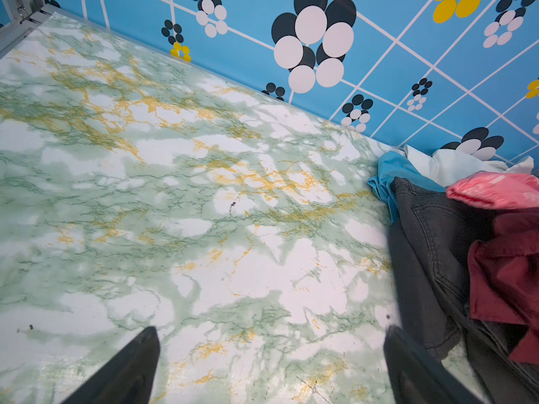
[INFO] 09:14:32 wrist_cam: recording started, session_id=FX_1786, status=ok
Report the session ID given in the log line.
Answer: The session ID is FX_1786.
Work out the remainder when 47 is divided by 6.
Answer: The remainder is 5.
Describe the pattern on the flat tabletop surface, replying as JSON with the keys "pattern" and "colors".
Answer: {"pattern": "marble-like veining", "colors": ["white", "green", "yellow"]}
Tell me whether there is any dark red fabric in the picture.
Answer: Yes, there is.
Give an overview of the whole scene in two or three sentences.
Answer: A marble-patterned surface fills most of the view, with a blue wall decorated with flower shapes and white lines behind it. A pile of clothes or fabric in several colors sits on the right side. Two dark, blurry gripper fingers show at the bottom edge.
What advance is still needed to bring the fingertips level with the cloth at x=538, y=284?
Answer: ~160 mm.
